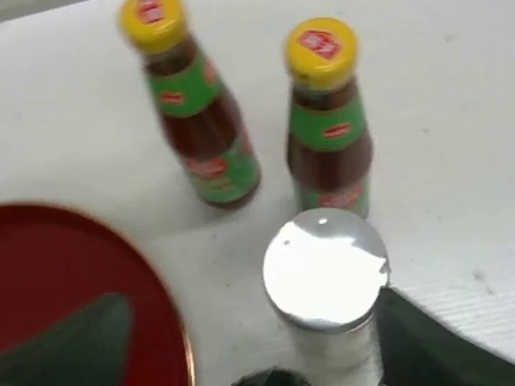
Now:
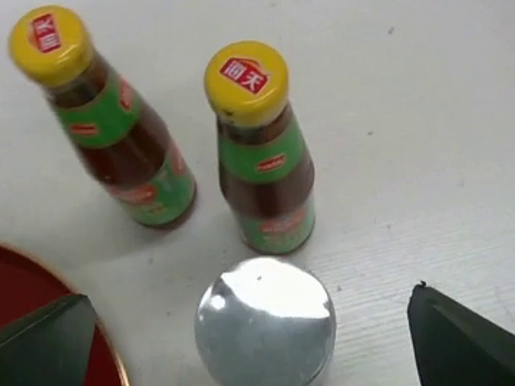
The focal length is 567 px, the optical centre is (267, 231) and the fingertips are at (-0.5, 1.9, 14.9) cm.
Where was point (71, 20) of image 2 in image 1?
[171, 0]
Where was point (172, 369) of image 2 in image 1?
[229, 335]
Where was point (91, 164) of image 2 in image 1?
[172, 136]
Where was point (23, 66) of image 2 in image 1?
[128, 34]
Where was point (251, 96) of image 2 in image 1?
[324, 62]
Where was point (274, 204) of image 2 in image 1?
[334, 176]
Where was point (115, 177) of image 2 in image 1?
[192, 148]
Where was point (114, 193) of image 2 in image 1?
[188, 166]
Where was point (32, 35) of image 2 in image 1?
[138, 9]
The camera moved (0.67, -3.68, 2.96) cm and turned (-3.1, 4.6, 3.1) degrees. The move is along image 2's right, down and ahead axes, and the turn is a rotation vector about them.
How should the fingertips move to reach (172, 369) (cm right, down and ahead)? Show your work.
Match in image 1: (229, 335)
Lens distortion: small
With the camera's turn undone = (229, 335) rotated by (3.1, -4.6, -3.1) degrees = (188, 307)
Disparity in y = 307 − 369 = -62 px
Pixels from centre = 307 − 231 = 76 px
Depth = (focal length × move down − pixels from centre × move ahead) ÷ disparity = (567 × (-3.68) − 76 × 2.96) ÷ (-62) = (-2086.56 − 224.96) ÷ (-62) = -2311.52 ÷ (-62) = 37.3 cm
Right of the camera = (x − centre x) × depth ÷ focal length = (172 − 267) × 37.3 ÷ 567 = -6.2 cm
Down from the camera = (y − centre y) × depth ÷ focal length = (369 − 231) × 37.3 ÷ 567 = 9.1 cm
From the fingertips = (right, down, depth) − fingertips = (-6.2, 9.1, 37.3) − (-0.5, 1.9, 14.9) = (-5.7, 7.2, 22.4) cm
Between the fingers? no
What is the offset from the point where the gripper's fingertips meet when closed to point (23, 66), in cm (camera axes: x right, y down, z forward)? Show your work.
Match in image 1: (128, 34)
Lens distortion: small
With the camera's turn undone = (128, 34) rotated by (3.1, -4.6, -3.1) degrees = (63, 3)
Disparity in y = 3 − 66 = -63 px
Pixels from centre = 3 − 231 = -228 px
Depth = (focal length × move down − pixels from centre × move ahead) ÷ disparity = (567 × (-3.68) − (-228) × 2.96) ÷ (-63) = (-2086.56 − (-674.88)) ÷ (-63) = -1411.68 ÷ (-63) = 22.4 cm
Right of the camera = (x − centre x) × depth ÷ focal length = (23 − 267) × 22.4 ÷ 567 = -9.6 cm
Down from the camera = (y − centre y) × depth ÷ focal length = (66 − 231) × 22.4 ÷ 567 = -6.5 cm
From the fingertips = (right, down, depth) − fingertips = (-9.6, -6.5, 22.4) − (-0.5, 1.9, 14.9) = (-9.1, -8.4, 7.5) cm
Between the fingers? no
